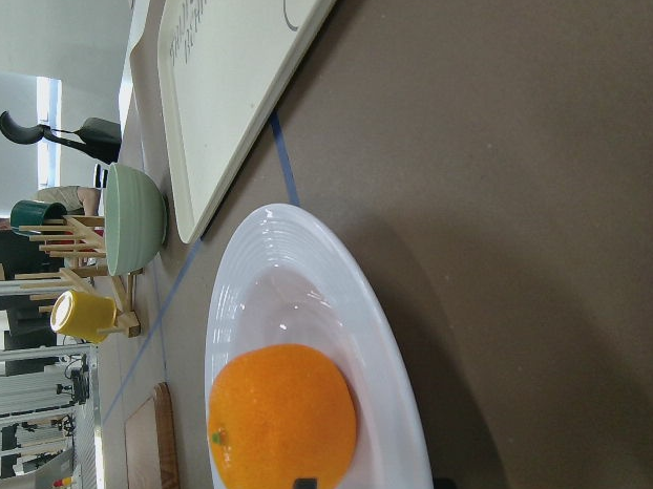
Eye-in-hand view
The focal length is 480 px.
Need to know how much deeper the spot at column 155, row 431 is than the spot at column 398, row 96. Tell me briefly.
364 millimetres.
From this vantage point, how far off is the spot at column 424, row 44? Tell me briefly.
The depth is 185 millimetres.
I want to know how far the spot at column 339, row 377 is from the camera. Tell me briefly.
Maybe 209 millimetres.
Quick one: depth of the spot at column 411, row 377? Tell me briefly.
Depth: 193 millimetres.
